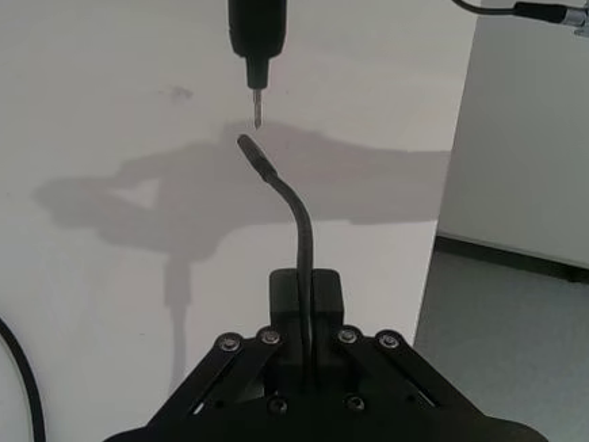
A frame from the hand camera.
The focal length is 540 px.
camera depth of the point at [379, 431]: 111 mm
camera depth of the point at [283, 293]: 165 mm
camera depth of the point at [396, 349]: 148 mm
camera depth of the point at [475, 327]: 1301 mm
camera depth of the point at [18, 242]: 329 mm
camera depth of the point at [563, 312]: 1386 mm
